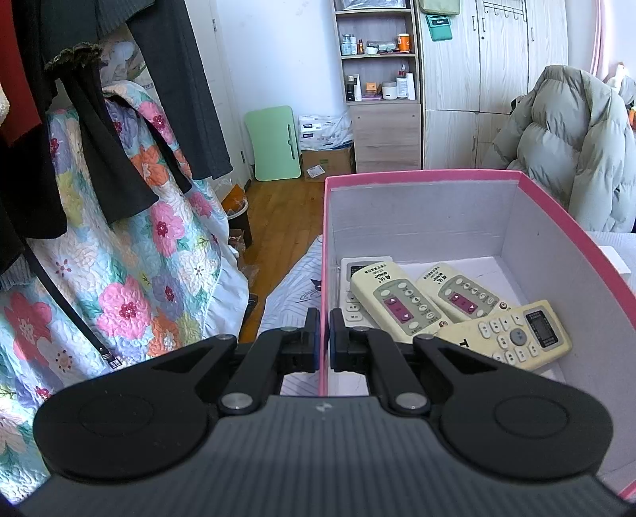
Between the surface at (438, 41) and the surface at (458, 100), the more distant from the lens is the surface at (458, 100).
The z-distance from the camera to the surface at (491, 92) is 148 cm.
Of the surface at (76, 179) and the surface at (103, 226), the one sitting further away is the surface at (103, 226).
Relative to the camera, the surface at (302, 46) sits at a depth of 174 cm.
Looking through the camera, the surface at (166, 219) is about 84 cm away.
